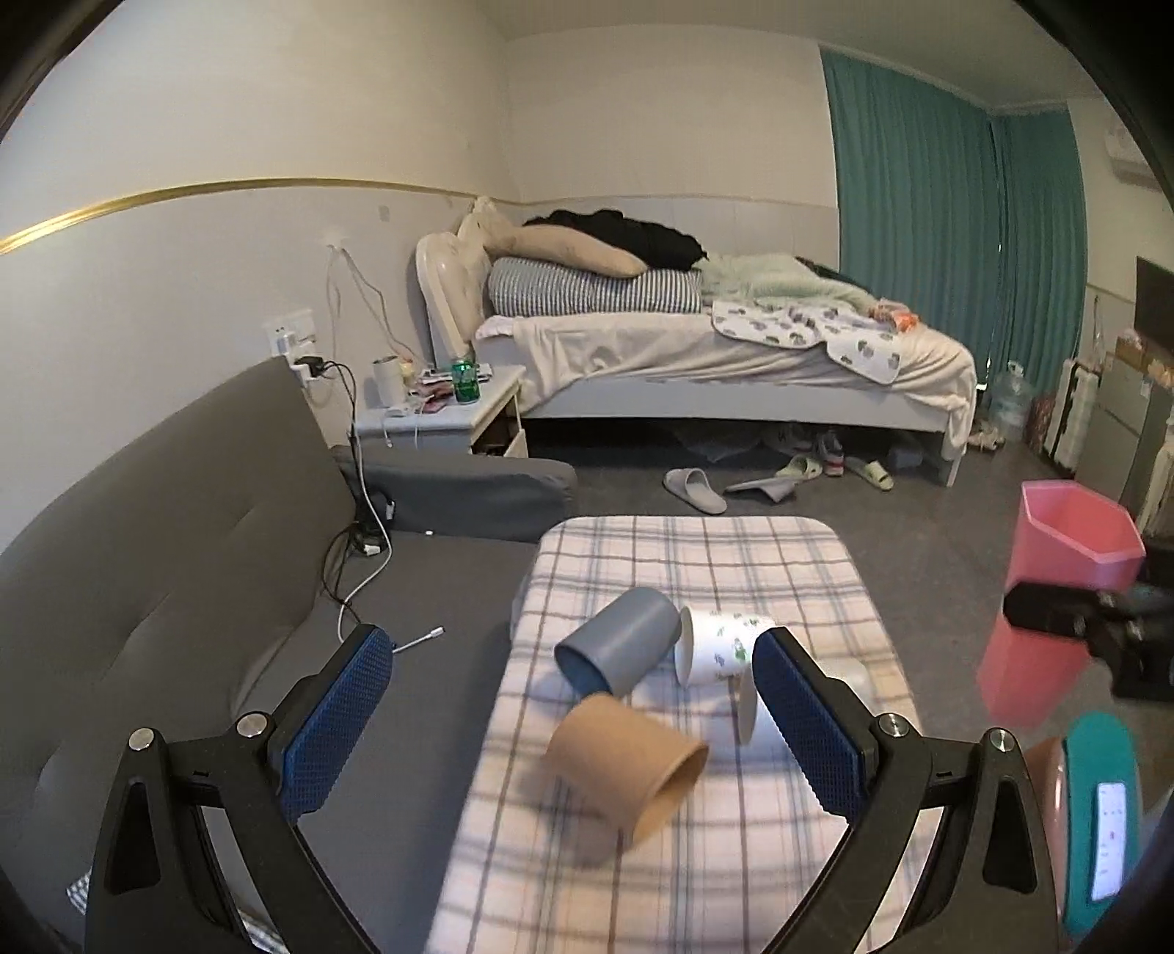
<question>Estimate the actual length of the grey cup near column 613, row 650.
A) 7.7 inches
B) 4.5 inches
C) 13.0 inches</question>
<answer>B</answer>
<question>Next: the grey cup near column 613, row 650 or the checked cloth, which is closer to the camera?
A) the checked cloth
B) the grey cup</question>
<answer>A</answer>
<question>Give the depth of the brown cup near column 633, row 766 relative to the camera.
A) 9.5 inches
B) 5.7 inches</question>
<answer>A</answer>
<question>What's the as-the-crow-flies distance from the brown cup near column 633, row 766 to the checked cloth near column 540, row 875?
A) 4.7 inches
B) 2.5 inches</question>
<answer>A</answer>
